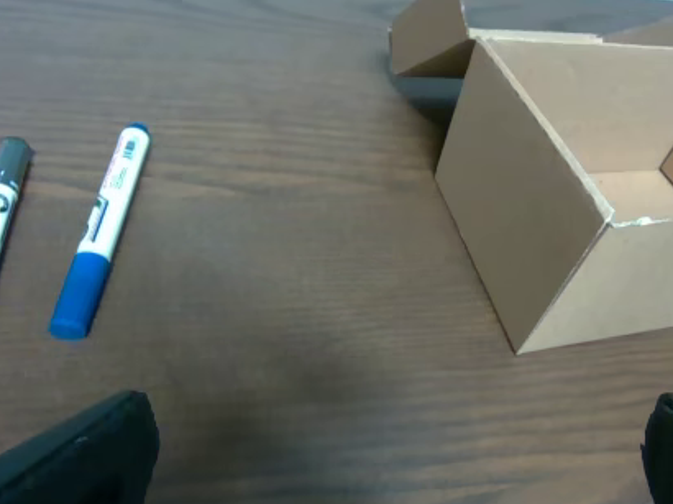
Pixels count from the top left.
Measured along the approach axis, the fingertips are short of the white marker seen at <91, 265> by 14.0 cm.
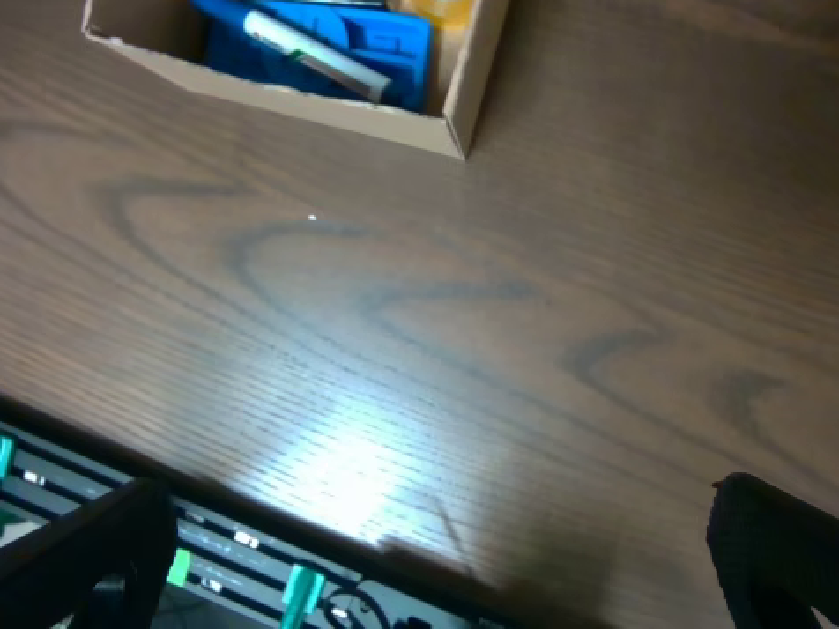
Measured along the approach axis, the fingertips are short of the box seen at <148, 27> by 28.2 cm.
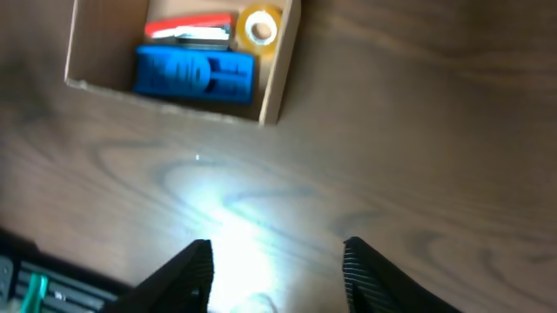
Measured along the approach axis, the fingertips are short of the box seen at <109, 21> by 24.6 cm.
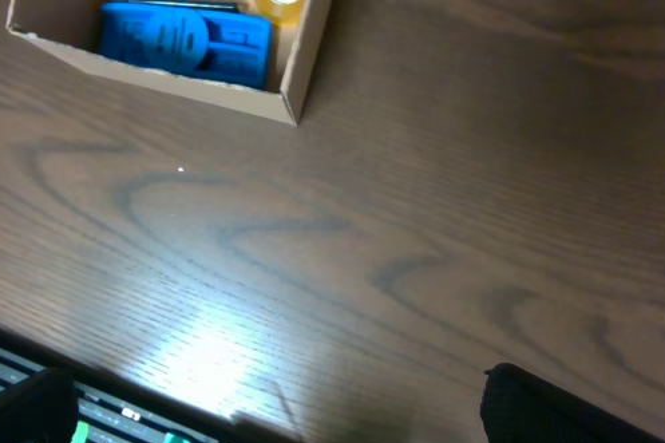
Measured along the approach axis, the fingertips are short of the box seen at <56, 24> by 28.1 cm.
